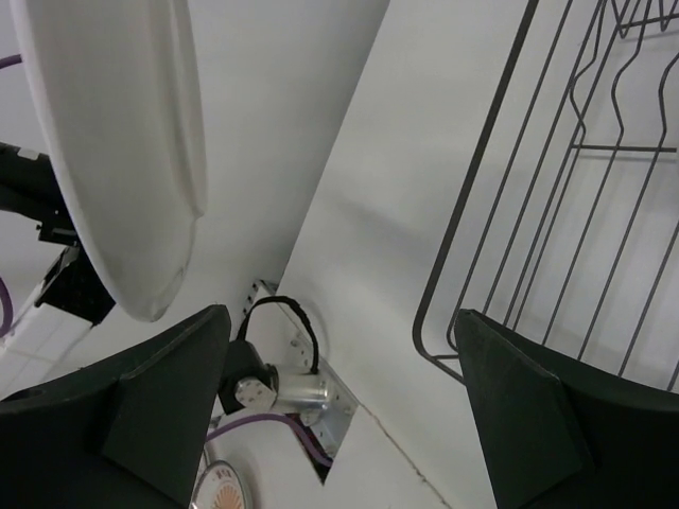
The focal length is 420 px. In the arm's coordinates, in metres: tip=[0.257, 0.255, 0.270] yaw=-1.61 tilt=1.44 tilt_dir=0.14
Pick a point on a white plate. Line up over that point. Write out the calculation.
White plate: at (111, 69)
Where the gripper would land: (650, 398)
Error right in the picture ~ -0.002 m
Error up in the picture ~ 0.067 m
Picture right, in the arm's axes = (cos(yaw), sin(yaw)) = (cos(-1.61), sin(-1.61)) = (-0.039, -0.999)
Picture up, in the arm's axes = (-sin(yaw), cos(yaw)) = (0.999, -0.039)
Move = error right * picture right + error up * picture up = -0.002 * (-0.039, -0.999) + 0.067 * (0.999, -0.039) = (0.067, -0.001) m
Goal = tip + move = (0.257, 0.255) + (0.067, -0.001) = (0.324, 0.254) m
Length of the move = sqrt(0.067**2 + (-0.001)**2) = 0.067 m
Lined up before the move (within 0.02 m)? 0.067 >= 0.02, so no
